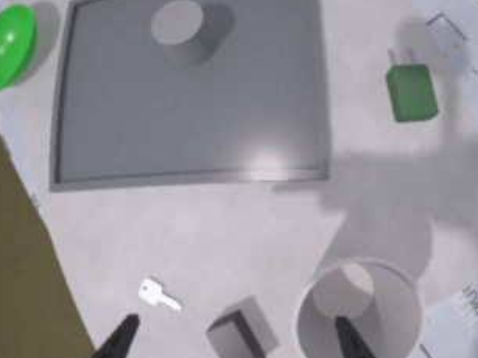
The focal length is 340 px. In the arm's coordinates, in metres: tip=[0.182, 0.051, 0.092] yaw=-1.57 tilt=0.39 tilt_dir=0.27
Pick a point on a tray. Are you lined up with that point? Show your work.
Tray: pixel (206, 106)
Where the gripper would land: (266, 267)
Error right in the picture: about -0.048 m
Error up in the picture: about 0.130 m
Picture right, in the arm's axes = (cos(yaw), sin(yaw)) = (cos(-1.57), sin(-1.57)) = (0.001, -1.000)
Picture up, in the arm's axes = (-sin(yaw), cos(yaw)) = (1.000, 0.001)
Move = error right * picture right + error up * picture up = -0.048 * (0.001, -1.000) + 0.130 * (1.000, 0.001) = (0.130, 0.048) m
Target = tip + move = (0.182, 0.051) + (0.130, 0.048) = (0.312, 0.099) m
Distance to move = sqrt(0.130^2 + 0.048^2) = 0.139 m
Lined up (within 0.02 m)? 0.139 >= 0.02, so no
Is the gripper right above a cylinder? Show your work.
Cylinder: pixel (184, 33)
Where the gripper would land: (266, 267)
Error right in the picture: about -0.054 m
Error up in the picture: about 0.175 m
Picture right, in the arm's axes = (cos(yaw), sin(yaw)) = (cos(-1.57), sin(-1.57)) = (0.001, -1.000)
Picture up, in the arm's axes = (-sin(yaw), cos(yaw)) = (1.000, 0.001)
Move = error right * picture right + error up * picture up = -0.054 * (0.001, -1.000) + 0.175 * (1.000, 0.001) = (0.175, 0.054) m
Target = tip + move = (0.182, 0.051) + (0.175, 0.054) = (0.357, 0.105) m
Distance to move = sqrt(0.175^2 + 0.054^2) = 0.183 m
Lined up (within 0.02 m)? 0.183 >= 0.02, so no
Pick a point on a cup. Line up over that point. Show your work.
Cup: pixel (368, 308)
Where the gripper would land: (266, 267)
Error right in the picture: about 0.081 m
Error up in the picture: about -0.033 m
Picture right, in the arm's axes = (cos(yaw), sin(yaw)) = (cos(-1.57), sin(-1.57)) = (0.001, -1.000)
Picture up, in the arm's axes = (-sin(yaw), cos(yaw)) = (1.000, 0.001)
Move = error right * picture right + error up * picture up = 0.081 * (0.001, -1.000) + (-0.033) * (1.000, 0.001) = (-0.033, -0.081) m
Target = tip + move = (0.182, 0.051) + (-0.033, -0.081) = (0.149, -0.030) m
Distance to move = sqrt((-0.033)^2 + (-0.081)^2) = 0.087 m
Lined up already (within 0.02 m)? 0.087 >= 0.02, so no
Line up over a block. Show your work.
Block: pixel (237, 346)
Where the gripper would land: (266, 267)
Error right in the picture: about -0.018 m
Error up in the picture: about -0.055 m
Picture right, in the arm's axes = (cos(yaw), sin(yaw)) = (cos(-1.57), sin(-1.57)) = (0.001, -1.000)
Picture up, in the arm's axes = (-sin(yaw), cos(yaw)) = (1.000, 0.001)
Move = error right * picture right + error up * picture up = -0.018 * (0.001, -1.000) + (-0.055) * (1.000, 0.001) = (-0.055, 0.018) m
Target = tip + move = (0.182, 0.051) + (-0.055, 0.018) = (0.127, 0.069) m
Distance to move = sqrt((-0.055)^2 + 0.018^2) = 0.058 m
Lined up already (within 0.02 m)? 0.058 >= 0.02, so no
